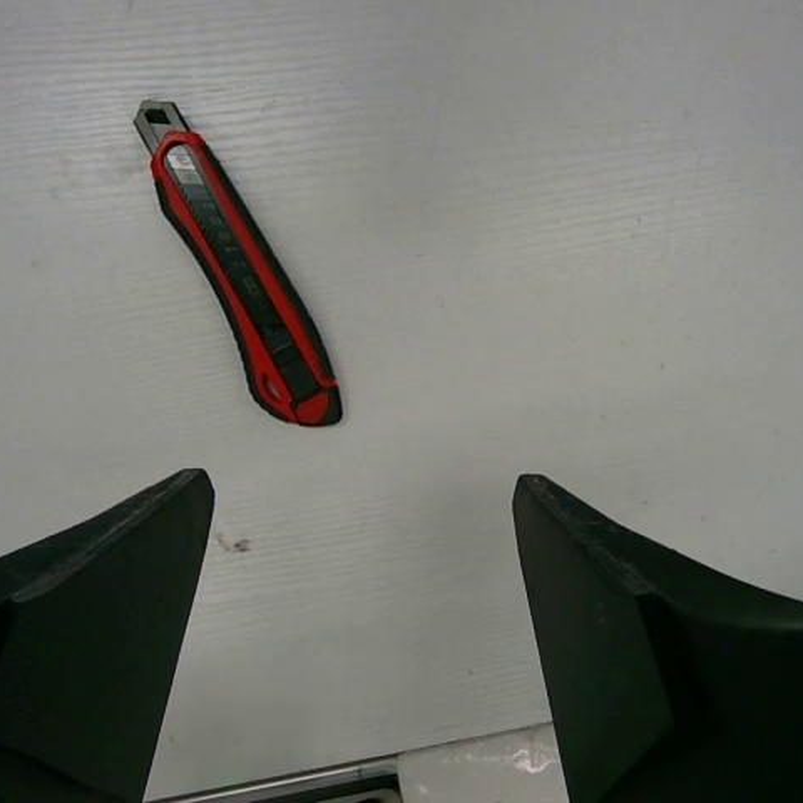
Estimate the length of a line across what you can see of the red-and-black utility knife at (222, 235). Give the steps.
True span ≈ 15.6 cm
Edge pixels: (157, 103), (316, 426)
Span in pixels = sqrt((316 - 157)^2 + (426 - 103)^2) = 360 px
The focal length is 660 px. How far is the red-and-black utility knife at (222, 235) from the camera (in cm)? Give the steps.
Distance = focal length * true span / span in pixels = 660 * 15.6 / 360 = 28.6 cm
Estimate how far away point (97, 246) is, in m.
0.295
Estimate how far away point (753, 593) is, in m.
0.079
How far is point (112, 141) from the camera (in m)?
0.287
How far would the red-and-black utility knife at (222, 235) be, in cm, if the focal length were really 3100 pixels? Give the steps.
Distance = focal length * true span / span in pixels = 3100 * 15.6 / 360 = 134.3 cm
